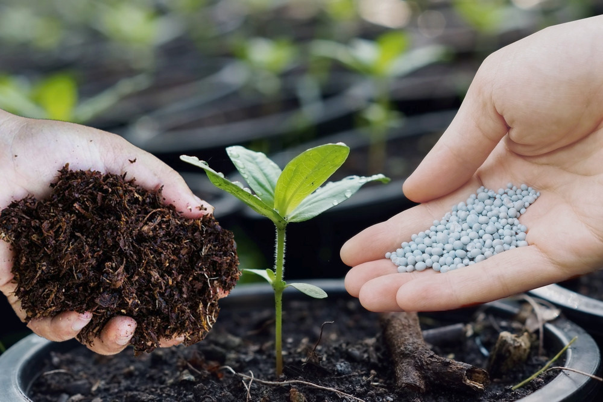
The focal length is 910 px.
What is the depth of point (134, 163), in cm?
39.5
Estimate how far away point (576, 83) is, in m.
0.39
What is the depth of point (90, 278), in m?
0.36
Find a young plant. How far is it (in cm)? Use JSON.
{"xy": [287, 202], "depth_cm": 37.1}
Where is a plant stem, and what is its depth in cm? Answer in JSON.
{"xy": [279, 296], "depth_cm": 37.9}
